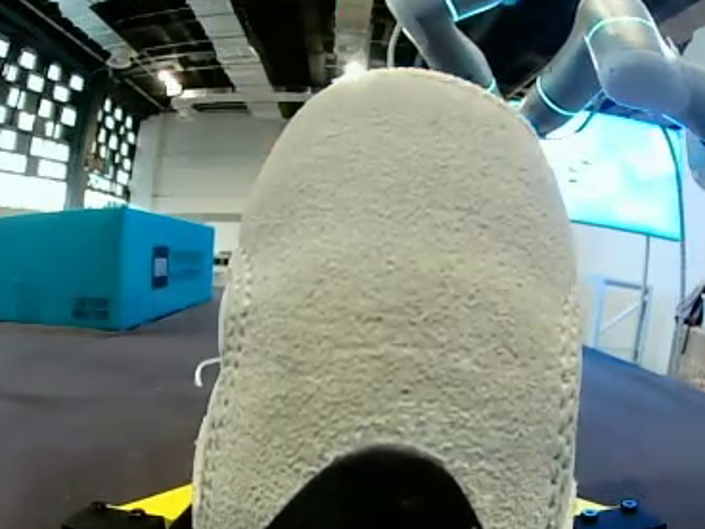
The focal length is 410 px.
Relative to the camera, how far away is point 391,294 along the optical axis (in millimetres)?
61

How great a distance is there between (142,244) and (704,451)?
577mm

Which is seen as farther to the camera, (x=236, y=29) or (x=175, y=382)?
(x=236, y=29)

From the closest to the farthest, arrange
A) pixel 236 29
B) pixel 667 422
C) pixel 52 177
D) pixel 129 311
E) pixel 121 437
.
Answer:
pixel 121 437 → pixel 667 422 → pixel 129 311 → pixel 236 29 → pixel 52 177

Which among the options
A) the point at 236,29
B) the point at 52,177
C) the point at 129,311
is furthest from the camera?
the point at 52,177

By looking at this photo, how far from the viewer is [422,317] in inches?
2.36

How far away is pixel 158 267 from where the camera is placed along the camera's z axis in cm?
49.1

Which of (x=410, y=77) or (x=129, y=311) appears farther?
(x=129, y=311)

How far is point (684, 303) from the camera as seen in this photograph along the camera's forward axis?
2.286m

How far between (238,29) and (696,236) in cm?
531.6

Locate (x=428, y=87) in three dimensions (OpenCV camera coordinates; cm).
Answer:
(1.5, -3.7, 7.6)

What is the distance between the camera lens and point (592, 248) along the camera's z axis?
10.436ft

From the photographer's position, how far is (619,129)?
5.775ft

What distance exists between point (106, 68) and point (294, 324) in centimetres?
700.8

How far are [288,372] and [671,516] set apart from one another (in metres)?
0.184

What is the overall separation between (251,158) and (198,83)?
1663 millimetres

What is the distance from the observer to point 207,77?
587.8cm

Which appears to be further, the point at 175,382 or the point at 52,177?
the point at 52,177

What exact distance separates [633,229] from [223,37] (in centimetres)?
501.0

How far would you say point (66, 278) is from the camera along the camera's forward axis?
38.6 cm

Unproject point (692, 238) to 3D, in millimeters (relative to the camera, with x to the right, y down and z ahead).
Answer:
(2658, -346, 2374)

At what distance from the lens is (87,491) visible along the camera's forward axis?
0.378ft

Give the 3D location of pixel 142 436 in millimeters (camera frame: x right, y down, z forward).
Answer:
(-108, 82, 172)
